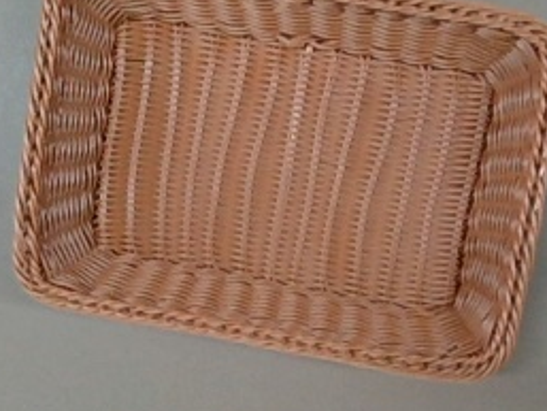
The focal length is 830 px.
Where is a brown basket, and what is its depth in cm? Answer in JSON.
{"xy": [292, 160], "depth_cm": 60.3}
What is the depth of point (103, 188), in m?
0.61
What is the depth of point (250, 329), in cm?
57.2
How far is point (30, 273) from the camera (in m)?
0.57
